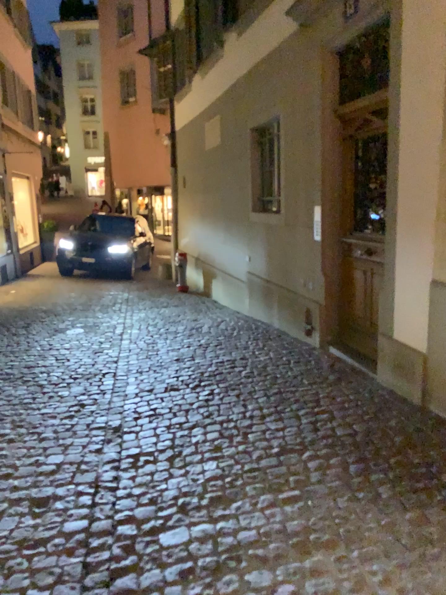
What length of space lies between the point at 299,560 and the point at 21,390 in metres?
2.84

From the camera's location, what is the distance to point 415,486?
7.21 feet

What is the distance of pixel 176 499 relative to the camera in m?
2.29

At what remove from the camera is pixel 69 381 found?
411 cm

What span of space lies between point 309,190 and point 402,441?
2.58 metres

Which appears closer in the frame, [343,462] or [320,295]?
[343,462]

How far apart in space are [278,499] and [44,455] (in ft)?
4.63

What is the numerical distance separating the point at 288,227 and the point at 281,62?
5.11 feet

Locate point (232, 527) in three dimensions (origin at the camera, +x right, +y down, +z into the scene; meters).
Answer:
(0.04, 0.99, 2.04)

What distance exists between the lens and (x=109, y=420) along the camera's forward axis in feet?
10.7

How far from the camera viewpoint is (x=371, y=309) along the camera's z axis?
3900mm

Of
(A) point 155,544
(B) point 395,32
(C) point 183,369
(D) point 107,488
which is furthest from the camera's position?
(C) point 183,369

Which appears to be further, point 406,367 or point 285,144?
point 285,144

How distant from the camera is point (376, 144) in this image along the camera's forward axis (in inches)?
145

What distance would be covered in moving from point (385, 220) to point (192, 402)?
181 cm

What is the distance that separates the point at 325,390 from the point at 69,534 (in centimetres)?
199

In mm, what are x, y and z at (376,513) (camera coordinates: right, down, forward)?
(641, 925, 2035)

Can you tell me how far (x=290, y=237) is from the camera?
4965mm

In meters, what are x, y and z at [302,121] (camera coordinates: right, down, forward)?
(0.72, -1.53, 4.41)

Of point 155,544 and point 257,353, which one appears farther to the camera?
point 257,353

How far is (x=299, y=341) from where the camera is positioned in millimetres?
4863

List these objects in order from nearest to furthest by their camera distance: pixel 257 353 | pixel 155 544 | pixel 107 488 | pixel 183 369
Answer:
1. pixel 155 544
2. pixel 107 488
3. pixel 183 369
4. pixel 257 353

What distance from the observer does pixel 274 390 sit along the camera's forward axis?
3.56 meters
